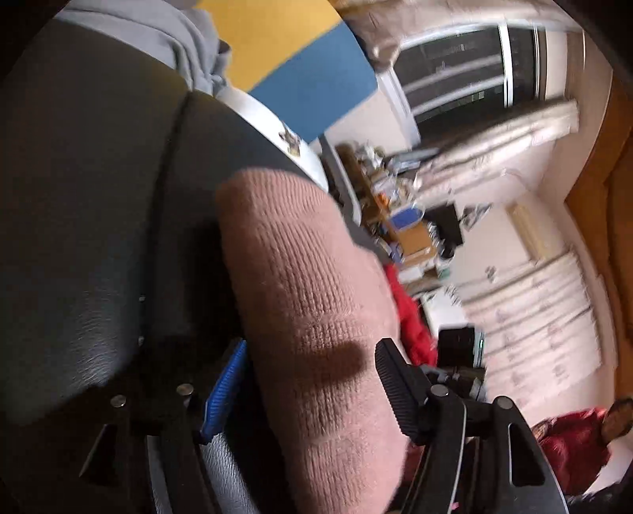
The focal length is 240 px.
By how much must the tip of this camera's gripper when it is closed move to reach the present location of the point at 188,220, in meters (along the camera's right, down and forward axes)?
(-0.079, -0.069, 0.009)

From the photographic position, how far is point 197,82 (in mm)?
388

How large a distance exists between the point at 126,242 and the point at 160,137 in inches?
3.80

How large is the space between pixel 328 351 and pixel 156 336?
0.280 ft

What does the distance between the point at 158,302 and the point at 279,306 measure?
0.06 metres

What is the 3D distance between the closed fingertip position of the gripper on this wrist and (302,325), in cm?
1.6

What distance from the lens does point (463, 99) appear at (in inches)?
46.89

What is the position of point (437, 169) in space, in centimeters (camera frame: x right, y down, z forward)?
(87.5, -72.9, 142.7)

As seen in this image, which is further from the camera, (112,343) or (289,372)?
(289,372)

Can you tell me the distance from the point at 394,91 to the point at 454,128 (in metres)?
0.67

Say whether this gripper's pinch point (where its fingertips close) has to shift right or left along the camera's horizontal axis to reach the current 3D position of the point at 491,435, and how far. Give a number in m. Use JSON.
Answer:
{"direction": "right", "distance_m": 0.066}

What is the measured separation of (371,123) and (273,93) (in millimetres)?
756

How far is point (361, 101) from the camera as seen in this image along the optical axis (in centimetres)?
81.8

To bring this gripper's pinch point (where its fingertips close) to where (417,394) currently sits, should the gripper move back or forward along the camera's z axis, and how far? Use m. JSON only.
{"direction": "back", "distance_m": 0.054}

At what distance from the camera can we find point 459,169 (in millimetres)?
1377

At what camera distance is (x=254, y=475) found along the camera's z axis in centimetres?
9.8

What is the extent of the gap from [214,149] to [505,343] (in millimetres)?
3264

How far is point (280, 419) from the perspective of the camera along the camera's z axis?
113 millimetres

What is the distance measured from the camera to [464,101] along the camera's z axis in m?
1.21

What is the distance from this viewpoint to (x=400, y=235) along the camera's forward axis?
7.189 ft

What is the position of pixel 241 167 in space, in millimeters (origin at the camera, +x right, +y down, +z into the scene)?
(-70, -106, 219)

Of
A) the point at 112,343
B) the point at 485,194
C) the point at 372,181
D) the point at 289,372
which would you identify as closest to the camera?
the point at 112,343

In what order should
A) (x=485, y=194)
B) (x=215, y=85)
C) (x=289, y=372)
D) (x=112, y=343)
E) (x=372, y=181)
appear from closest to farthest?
(x=112, y=343) < (x=289, y=372) < (x=215, y=85) < (x=372, y=181) < (x=485, y=194)

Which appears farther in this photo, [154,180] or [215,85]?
[215,85]

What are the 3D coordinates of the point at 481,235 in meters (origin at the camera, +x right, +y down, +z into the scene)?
(2.142, -0.487, 2.527)

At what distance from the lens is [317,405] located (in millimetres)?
111

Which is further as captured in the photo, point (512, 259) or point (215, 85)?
point (512, 259)
